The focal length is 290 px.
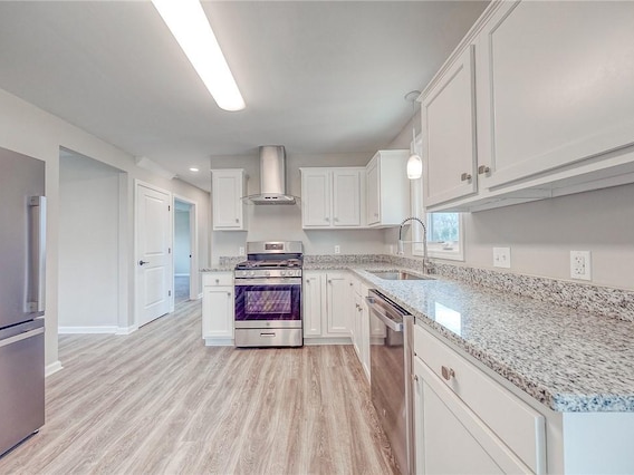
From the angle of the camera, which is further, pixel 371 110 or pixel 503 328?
pixel 371 110

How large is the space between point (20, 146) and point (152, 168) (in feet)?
6.38

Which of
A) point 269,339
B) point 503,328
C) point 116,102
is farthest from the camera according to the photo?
point 269,339

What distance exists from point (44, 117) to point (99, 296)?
7.44ft

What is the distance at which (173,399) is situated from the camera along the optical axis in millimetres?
2140

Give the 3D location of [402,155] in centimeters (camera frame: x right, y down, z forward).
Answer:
(87, -84, 298)

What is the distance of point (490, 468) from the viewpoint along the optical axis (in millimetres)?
731

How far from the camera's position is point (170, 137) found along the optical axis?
10.7 ft

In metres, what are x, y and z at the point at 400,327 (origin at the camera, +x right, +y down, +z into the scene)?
(0.37, 0.40, 1.30)

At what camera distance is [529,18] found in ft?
3.25

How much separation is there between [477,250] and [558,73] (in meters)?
1.17

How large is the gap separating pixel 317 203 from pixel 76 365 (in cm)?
308

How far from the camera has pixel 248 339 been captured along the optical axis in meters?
3.18

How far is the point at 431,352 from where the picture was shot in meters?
1.06

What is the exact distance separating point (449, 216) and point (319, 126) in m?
1.59

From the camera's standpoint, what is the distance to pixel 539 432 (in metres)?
0.59

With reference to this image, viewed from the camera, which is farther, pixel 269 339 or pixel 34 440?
pixel 269 339

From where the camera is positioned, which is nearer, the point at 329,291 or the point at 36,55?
the point at 36,55

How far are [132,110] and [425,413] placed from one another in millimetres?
3179

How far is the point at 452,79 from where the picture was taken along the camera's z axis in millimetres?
1453

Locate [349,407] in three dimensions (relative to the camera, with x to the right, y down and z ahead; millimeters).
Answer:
(230, 1222, 2060)

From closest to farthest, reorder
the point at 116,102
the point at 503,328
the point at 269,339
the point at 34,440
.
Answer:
the point at 503,328, the point at 34,440, the point at 116,102, the point at 269,339

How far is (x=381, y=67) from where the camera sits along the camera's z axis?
206cm
